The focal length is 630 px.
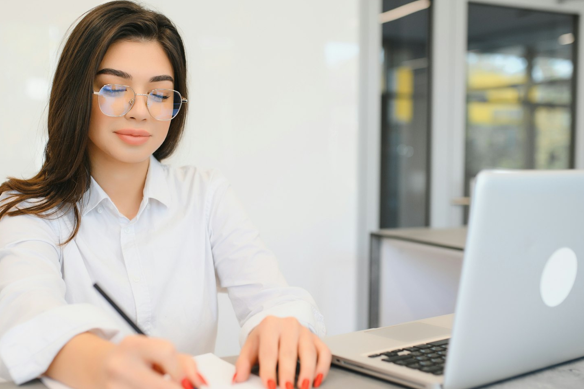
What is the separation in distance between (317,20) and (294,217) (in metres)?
1.00

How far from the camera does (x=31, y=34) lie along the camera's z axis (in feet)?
8.70

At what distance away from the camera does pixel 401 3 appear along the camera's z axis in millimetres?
3497

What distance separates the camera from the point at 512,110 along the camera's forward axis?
3858mm

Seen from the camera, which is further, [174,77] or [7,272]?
[174,77]

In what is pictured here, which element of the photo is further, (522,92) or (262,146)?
(522,92)

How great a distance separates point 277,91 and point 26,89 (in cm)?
118

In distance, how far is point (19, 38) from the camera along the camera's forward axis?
2634mm

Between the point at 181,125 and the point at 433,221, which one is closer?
the point at 181,125

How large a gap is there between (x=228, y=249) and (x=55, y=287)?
1.67 ft

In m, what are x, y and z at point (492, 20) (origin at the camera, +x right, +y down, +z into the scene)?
(1.17, -1.01, 3.78)

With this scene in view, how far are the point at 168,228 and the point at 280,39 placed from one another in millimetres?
1918

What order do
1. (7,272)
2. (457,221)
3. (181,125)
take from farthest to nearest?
1. (457,221)
2. (181,125)
3. (7,272)

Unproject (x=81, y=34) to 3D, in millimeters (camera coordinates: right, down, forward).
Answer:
(-440, -334, 1302)

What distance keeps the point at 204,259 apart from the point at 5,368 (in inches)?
26.4

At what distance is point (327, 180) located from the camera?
3282 millimetres

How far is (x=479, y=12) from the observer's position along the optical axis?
3733 mm

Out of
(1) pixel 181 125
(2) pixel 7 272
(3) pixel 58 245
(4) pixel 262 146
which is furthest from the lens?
(4) pixel 262 146

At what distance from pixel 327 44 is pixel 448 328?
2.36 m

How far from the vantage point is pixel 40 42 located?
2.67 meters

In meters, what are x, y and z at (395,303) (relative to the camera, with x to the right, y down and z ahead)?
(0.53, 0.55, 3.19)

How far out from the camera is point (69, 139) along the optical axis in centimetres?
131

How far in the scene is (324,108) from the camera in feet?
10.7
